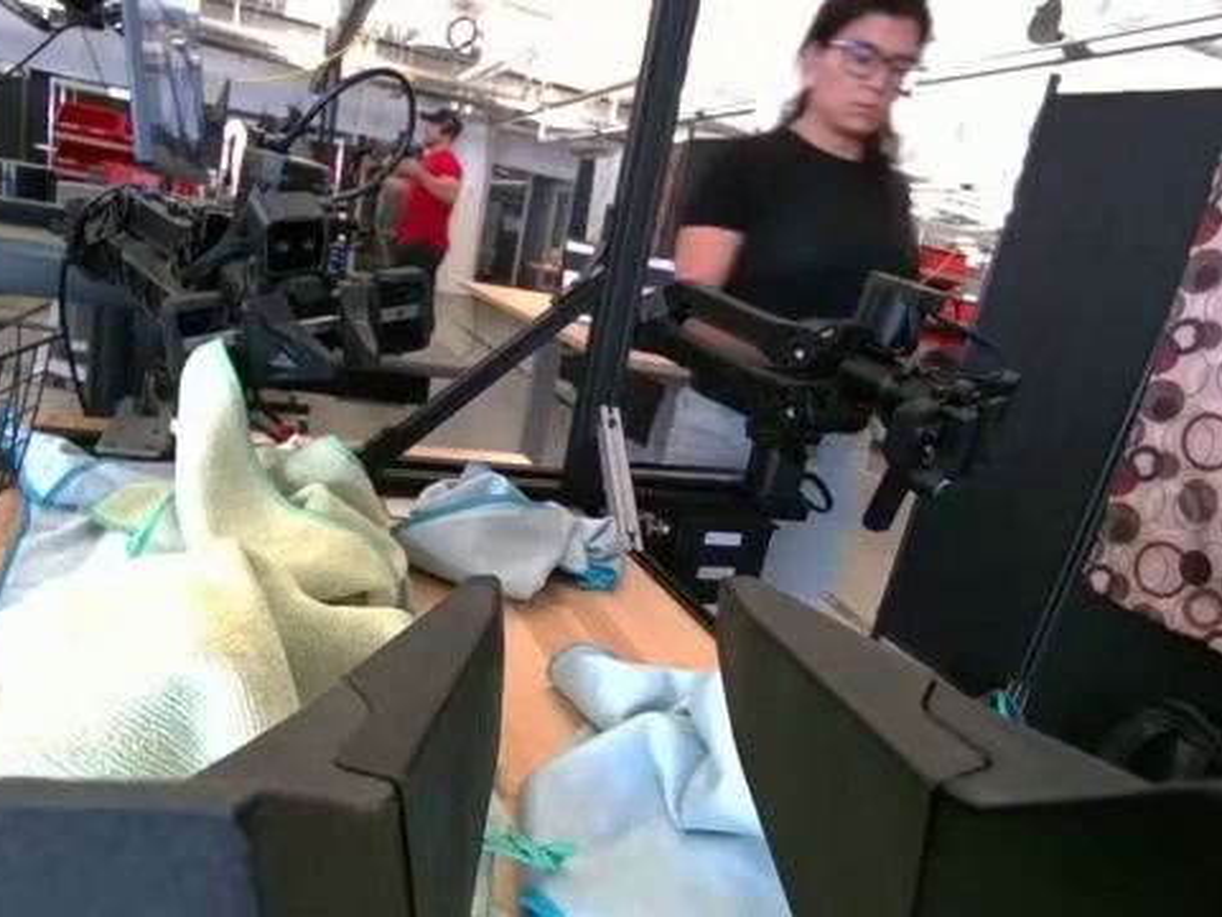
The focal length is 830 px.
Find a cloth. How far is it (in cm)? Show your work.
Location: (477, 533)
Endpoints: (415, 501), (614, 586)
Apparent span = √((614 - 415)² + (586 - 501)²) = 216 px
Actual span ≈ 17.1 cm
Depth = focal length · actual span / apparent span = 830 · 17.1 / 216 = 65.7 cm
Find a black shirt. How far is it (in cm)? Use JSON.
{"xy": [818, 207], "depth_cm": 124.6}
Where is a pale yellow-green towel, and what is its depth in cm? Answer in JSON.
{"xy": [161, 650], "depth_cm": 24.0}
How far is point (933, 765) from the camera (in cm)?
6.0
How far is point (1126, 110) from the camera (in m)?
2.237
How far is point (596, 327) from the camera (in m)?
0.807
